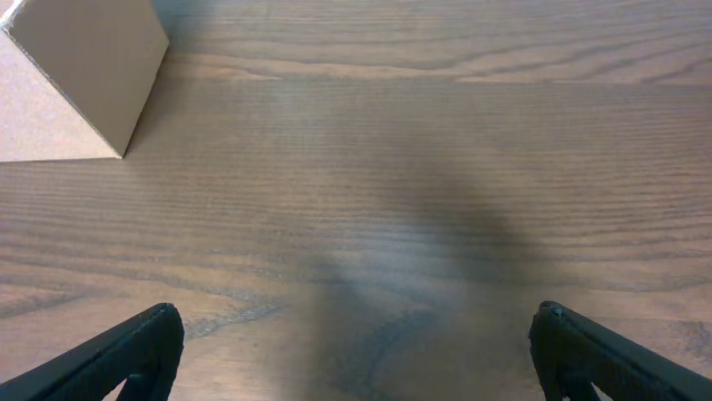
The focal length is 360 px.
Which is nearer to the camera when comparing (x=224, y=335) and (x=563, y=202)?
(x=224, y=335)

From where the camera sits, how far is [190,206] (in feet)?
0.74

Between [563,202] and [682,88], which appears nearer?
[563,202]

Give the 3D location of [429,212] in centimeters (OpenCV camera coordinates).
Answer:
(4.7, 0.8, 22.0)

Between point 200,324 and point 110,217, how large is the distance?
97 millimetres

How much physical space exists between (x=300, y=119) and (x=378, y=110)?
0.189ft

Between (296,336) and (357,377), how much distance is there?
0.119 feet

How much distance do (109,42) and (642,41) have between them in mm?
412

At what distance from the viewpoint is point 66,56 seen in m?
0.20

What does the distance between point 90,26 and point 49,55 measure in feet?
0.14

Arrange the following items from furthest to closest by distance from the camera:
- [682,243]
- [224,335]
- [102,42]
[102,42], [682,243], [224,335]

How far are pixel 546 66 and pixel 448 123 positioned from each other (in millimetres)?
106

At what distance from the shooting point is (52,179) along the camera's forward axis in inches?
9.47

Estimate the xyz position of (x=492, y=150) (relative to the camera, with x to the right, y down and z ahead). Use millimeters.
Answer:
(95, -33, 244)

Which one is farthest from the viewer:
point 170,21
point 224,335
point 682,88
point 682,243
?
point 170,21

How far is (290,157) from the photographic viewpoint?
245 mm

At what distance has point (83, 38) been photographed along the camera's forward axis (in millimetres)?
213

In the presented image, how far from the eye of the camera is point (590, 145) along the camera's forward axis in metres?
0.24

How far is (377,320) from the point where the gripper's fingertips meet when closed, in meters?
0.10

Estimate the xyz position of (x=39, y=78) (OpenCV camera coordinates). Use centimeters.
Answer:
(-16.3, -6.2, 18.6)

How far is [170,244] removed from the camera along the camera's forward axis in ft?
0.70

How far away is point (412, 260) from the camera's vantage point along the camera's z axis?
0.669 feet

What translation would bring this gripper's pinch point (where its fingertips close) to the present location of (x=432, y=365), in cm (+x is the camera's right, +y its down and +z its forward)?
(3.9, 4.6, 8.0)

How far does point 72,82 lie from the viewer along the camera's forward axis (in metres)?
0.21

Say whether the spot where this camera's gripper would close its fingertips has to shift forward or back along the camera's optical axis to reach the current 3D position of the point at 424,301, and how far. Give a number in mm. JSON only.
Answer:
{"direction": "forward", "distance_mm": 97}

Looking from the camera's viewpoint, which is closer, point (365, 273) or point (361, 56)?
point (365, 273)

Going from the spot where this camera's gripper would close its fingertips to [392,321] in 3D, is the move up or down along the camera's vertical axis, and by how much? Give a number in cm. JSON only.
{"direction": "down", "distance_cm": 2.8}
